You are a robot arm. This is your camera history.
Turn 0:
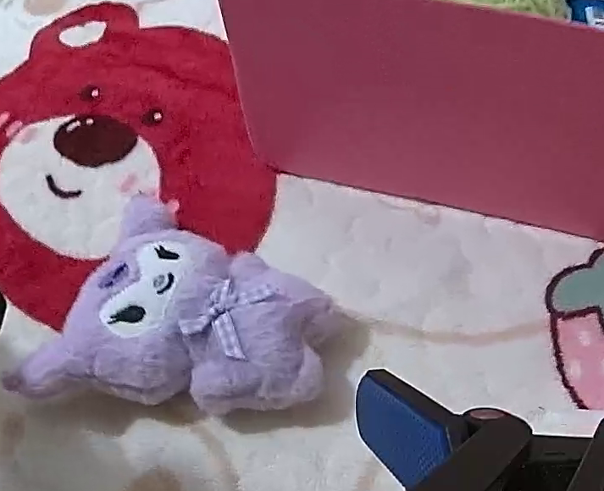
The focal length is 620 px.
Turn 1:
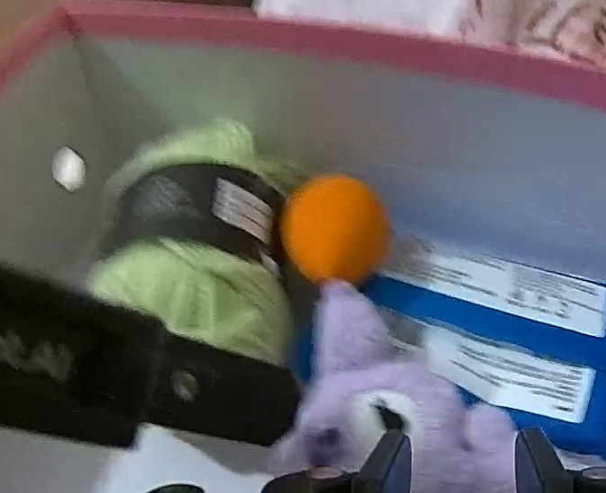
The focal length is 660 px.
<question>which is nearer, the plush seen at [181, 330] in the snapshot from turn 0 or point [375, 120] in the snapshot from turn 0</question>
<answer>the plush seen at [181, 330] in the snapshot from turn 0</answer>
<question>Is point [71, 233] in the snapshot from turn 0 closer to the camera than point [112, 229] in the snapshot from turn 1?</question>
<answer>no</answer>
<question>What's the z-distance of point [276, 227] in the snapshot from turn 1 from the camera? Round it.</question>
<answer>25cm</answer>
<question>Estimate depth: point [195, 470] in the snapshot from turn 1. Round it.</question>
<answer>24cm</answer>
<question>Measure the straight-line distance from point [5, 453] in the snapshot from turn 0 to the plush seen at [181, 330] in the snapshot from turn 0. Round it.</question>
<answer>9cm</answer>
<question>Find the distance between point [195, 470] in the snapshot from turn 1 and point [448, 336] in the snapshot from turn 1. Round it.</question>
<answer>11cm</answer>
